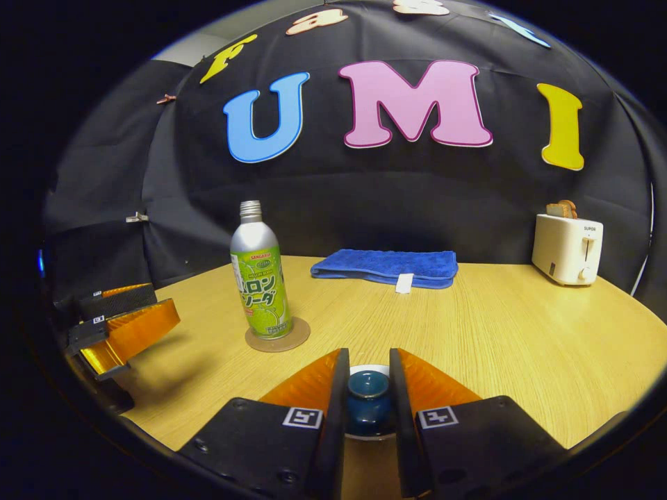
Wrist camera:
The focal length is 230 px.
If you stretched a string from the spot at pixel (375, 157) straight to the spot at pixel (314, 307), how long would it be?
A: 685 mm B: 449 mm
B
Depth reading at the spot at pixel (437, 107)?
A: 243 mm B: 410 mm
B
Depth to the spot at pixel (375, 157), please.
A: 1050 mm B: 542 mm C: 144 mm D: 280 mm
B
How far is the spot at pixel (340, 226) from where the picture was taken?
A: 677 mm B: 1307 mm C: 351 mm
A
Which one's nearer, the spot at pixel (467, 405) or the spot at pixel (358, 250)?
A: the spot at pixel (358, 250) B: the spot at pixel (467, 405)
B
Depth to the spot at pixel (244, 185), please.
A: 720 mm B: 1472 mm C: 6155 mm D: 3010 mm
A
